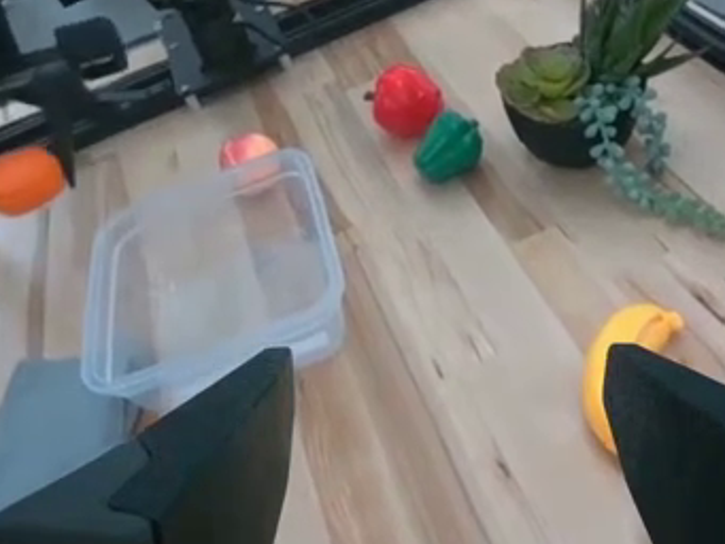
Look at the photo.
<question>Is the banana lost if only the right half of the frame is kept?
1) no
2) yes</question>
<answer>1</answer>
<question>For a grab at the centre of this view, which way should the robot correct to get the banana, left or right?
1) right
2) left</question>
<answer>1</answer>
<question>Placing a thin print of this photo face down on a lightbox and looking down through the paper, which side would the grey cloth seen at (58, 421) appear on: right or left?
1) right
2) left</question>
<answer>1</answer>
